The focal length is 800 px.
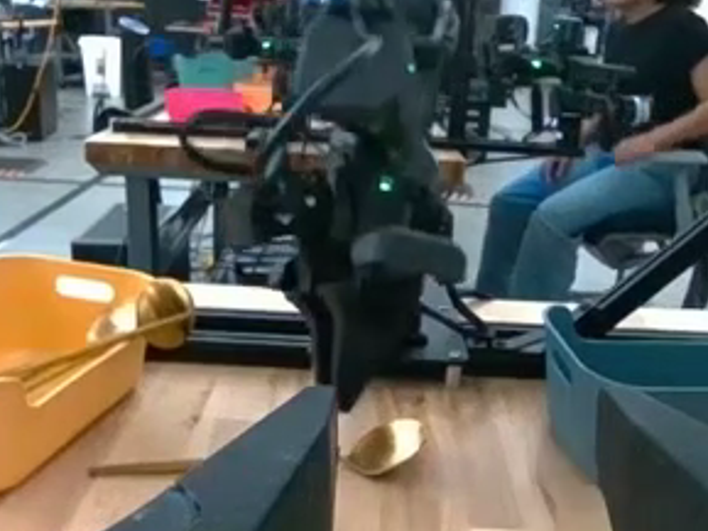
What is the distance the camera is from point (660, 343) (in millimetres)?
607

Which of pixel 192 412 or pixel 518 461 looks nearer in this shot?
pixel 518 461

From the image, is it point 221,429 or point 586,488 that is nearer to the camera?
point 586,488

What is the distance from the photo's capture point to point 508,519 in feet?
1.502

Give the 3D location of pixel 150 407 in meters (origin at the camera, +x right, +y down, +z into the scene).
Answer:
(-0.144, 0.101, 0.573)

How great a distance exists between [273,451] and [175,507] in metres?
0.015

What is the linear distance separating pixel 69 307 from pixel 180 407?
12.4cm

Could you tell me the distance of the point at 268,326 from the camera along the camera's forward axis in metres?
0.693

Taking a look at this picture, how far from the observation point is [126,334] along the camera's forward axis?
0.551 metres

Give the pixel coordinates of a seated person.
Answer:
[643,81]

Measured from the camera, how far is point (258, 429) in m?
0.090

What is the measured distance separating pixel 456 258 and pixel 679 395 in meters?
0.159

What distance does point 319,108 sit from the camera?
42.0cm

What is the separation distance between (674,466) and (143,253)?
5.606 ft

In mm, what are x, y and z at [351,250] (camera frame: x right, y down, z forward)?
(-1, -8, 462)

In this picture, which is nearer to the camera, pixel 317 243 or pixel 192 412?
pixel 317 243

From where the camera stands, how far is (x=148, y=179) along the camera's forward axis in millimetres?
1676

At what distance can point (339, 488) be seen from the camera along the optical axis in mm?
483
